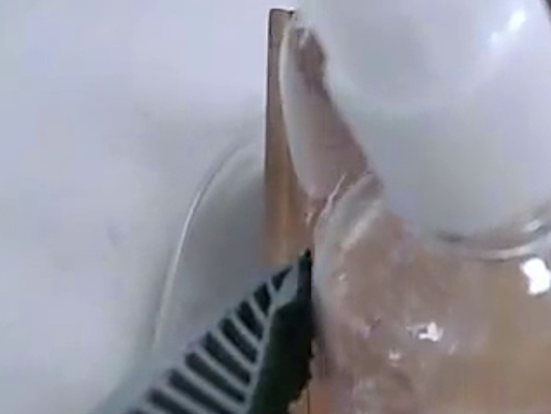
Input: Which is the more faraway one, point (150,105) or point (212,263)?
Output: point (150,105)
Input: what is distance of point (84,254) to the camera
I need it in centimetres. Digits only.
Output: 25.1
Input: Tell me the distance from the viewpoint to point (75,359). I need it in centimetres. Digits only.
Output: 22.3
Input: Is point (148,26) nearer the camera than point (21,131), or is it the reverse?
Output: point (21,131)
Input: Roughly how far is point (79,242) from point (150,105) in the actual scene (centimetres)? Digits only.
Output: 7.1
